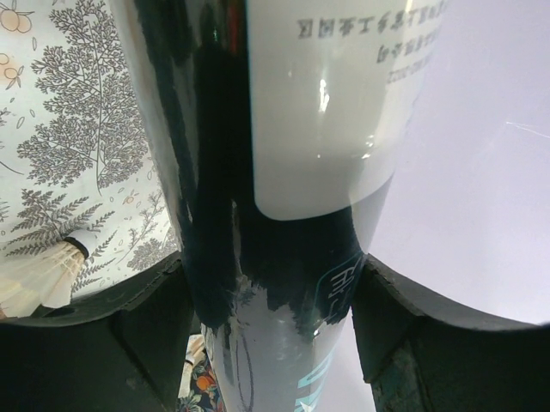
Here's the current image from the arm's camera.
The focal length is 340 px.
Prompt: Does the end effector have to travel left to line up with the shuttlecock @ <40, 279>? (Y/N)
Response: Y.

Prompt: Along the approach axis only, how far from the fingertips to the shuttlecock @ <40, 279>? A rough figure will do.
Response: The shuttlecock @ <40, 279>: 5 centimeters.

